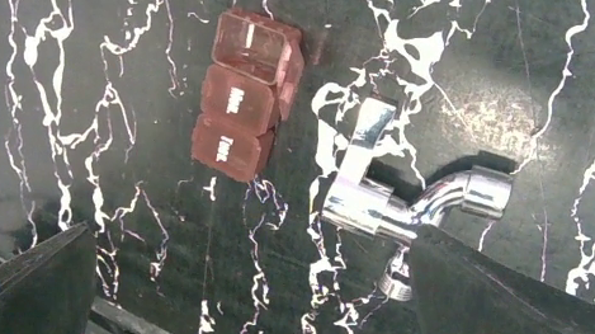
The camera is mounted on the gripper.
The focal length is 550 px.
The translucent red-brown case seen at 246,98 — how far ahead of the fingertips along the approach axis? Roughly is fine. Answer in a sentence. Depth-wise, along the approach, the translucent red-brown case seen at 246,98 lies in front of the fingers by 0.13 m.
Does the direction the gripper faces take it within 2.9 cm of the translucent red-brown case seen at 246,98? Nope.
